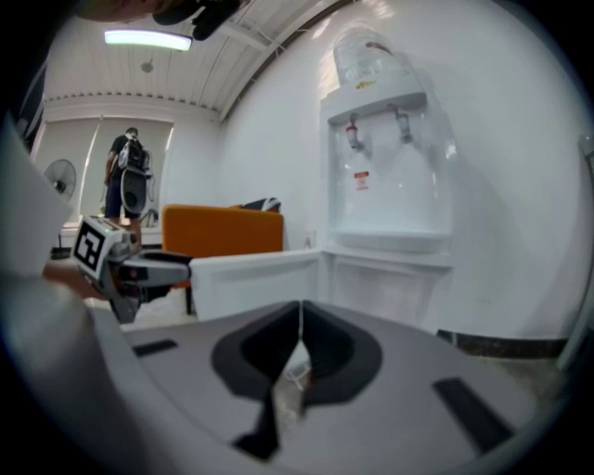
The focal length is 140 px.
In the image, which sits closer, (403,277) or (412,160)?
(412,160)

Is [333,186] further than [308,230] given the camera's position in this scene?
No

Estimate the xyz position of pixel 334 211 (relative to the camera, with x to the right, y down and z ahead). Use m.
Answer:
(0.083, -0.054, 0.324)

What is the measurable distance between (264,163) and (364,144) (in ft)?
3.46

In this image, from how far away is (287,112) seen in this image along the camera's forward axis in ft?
2.95

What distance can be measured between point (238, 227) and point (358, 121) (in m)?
0.70

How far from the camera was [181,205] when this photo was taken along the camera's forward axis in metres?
0.54

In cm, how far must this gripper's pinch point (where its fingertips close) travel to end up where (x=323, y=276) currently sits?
26.8

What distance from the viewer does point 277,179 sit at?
978 millimetres

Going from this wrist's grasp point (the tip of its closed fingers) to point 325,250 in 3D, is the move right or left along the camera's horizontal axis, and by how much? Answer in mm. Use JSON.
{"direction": "right", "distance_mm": 68}

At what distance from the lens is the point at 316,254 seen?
1.116 feet

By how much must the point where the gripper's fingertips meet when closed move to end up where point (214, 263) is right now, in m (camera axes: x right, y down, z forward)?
(-0.134, -0.004, 0.103)

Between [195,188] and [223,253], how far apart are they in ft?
7.73

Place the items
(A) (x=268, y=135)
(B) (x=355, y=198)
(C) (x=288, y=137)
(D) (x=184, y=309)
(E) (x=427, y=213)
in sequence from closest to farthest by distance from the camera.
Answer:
(E) (x=427, y=213), (B) (x=355, y=198), (D) (x=184, y=309), (C) (x=288, y=137), (A) (x=268, y=135)

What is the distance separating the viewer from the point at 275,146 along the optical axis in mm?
1012

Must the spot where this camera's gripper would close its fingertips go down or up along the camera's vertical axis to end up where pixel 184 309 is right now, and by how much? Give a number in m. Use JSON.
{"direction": "down", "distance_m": 0.360}

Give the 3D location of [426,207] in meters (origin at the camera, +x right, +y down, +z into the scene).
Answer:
(0.236, -0.049, 0.205)

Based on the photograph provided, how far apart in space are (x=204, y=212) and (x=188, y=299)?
451mm

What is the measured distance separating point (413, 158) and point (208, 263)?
1.398 feet

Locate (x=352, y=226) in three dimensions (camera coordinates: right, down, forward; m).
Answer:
(0.120, -0.016, 0.309)

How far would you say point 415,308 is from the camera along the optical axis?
23.4cm

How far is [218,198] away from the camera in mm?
2346

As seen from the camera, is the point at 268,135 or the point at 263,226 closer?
the point at 263,226

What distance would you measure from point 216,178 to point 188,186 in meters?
0.56

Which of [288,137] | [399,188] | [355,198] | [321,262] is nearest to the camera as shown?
[399,188]

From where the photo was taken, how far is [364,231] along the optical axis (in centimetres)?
24.8

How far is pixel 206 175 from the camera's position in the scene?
2308 millimetres
